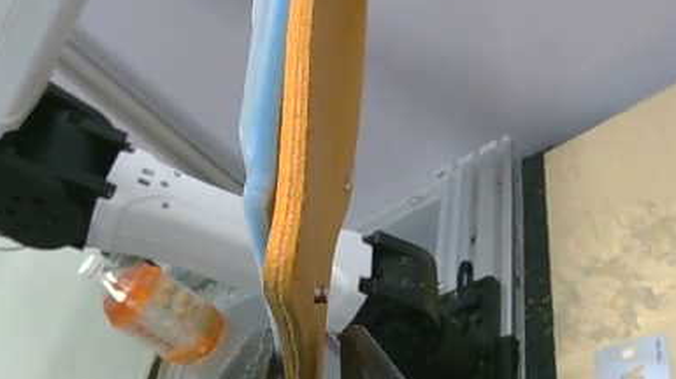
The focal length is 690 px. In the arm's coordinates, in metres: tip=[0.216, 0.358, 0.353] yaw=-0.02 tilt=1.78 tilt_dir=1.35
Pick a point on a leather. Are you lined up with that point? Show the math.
Leather: at (290, 288)
Spot straight below the gripper: below the picture
Gap right in the picture ≈ 0.018 m
Gap up in the picture ≈ -0.022 m (measured in the arm's xy plane; from this camera angle, the point appears above the landing spot)
Picture right, in the arm's axes = (cos(yaw), sin(yaw)) = (cos(-0.02), sin(-0.02)) = (1.000, -0.020)
Picture up, in the arm's axes = (-sin(yaw), cos(yaw)) = (0.020, 1.000)
Move = gap right × picture right + gap up × picture up = 0.018 × (1.000, -0.020) + (-0.022) × (0.020, 1.000) = (0.018, -0.022) m
Goal = tip + move = (0.216, 0.358) + (0.018, -0.022) = (0.234, 0.336) m
Distance to move = √(0.018² + (-0.022)²) = 0.028 m
Lined up (within 0.02 m)? 0.028 ≥ 0.02, so no
